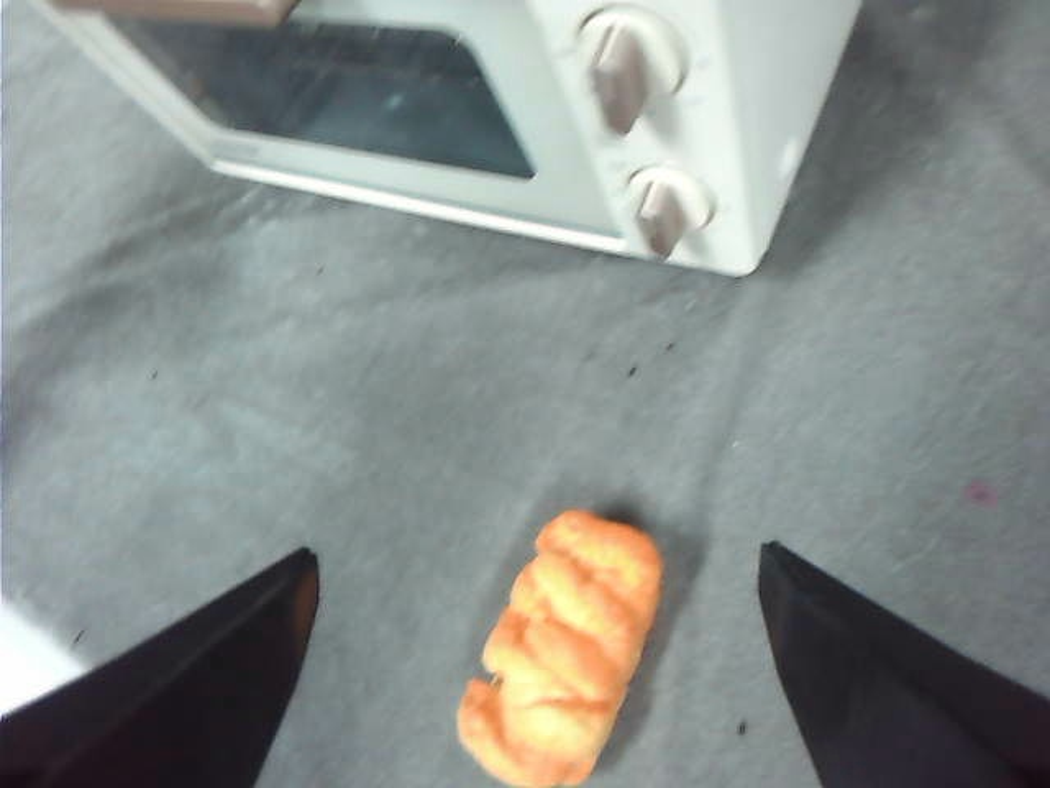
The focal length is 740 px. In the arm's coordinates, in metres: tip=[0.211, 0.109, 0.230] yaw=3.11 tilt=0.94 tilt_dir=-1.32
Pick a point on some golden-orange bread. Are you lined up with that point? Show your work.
Golden-orange bread: at (563, 649)
Where the gripper would land if lowered straight down: (720, 711)
Error right in the image ≈ -0.051 m
Error up in the image ≈ 0.018 m
Image right, in the arm's axes = (cos(yaw), sin(yaw)) = (cos(3.11), sin(3.11)) = (-1.000, 0.032)
Image up, in the arm's axes = (-sin(yaw), cos(yaw)) = (-0.032, -1.000)
Move = error right × image right + error up × image up = -0.051 × (-1.000, 0.032) + 0.018 × (-0.032, -1.000) = (0.050, -0.020) m
Goal = tip + move = (0.211, 0.109) + (0.050, -0.020) = (0.261, 0.089) m
Distance to move = √(0.050² + (-0.020)²) = 0.054 m
Lined up (within 0.02 m)? 0.054 ≥ 0.02, so no
